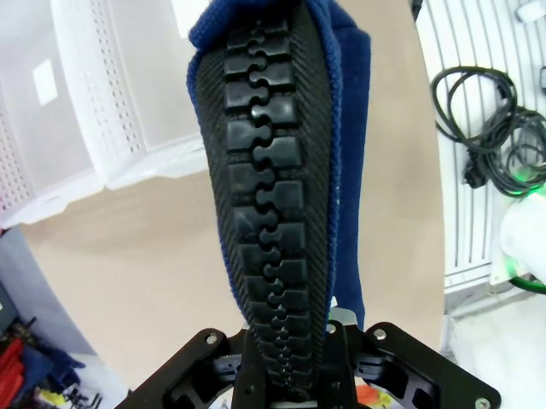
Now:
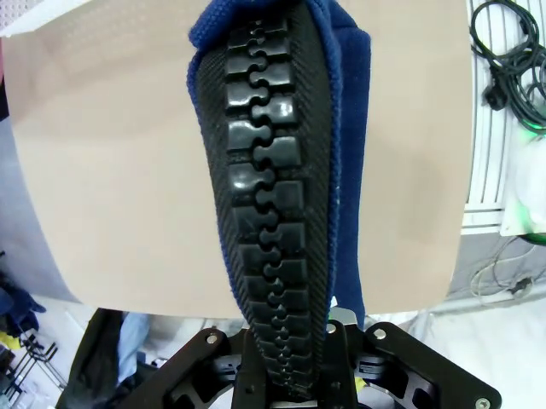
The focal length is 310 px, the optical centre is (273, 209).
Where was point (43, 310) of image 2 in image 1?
[83, 366]
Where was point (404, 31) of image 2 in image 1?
[374, 184]
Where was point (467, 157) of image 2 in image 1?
[441, 268]
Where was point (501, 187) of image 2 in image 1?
[487, 247]
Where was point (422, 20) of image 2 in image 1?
[391, 167]
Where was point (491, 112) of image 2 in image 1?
[472, 190]
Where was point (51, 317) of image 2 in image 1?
[92, 371]
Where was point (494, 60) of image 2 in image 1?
[471, 141]
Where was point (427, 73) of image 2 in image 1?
[398, 215]
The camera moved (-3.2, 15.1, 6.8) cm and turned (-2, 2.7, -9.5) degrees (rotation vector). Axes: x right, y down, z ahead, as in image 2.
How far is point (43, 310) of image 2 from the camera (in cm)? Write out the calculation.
Match in image 1: (83, 366)
Lens distortion: too large to triangulate
Depth ~ 197.9 cm
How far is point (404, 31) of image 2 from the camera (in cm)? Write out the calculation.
Match in image 1: (374, 184)
Lens distortion: too large to triangulate
Depth ~ 24.6 cm
